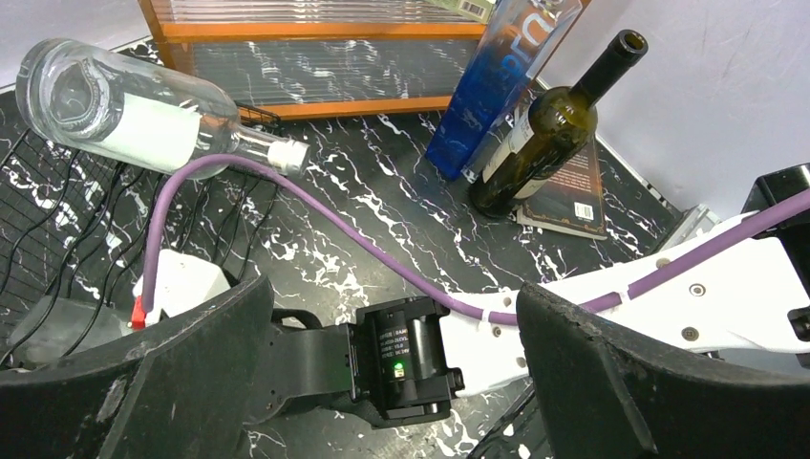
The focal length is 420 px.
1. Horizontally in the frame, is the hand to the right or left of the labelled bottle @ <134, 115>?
right
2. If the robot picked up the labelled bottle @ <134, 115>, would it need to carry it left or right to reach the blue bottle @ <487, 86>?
right
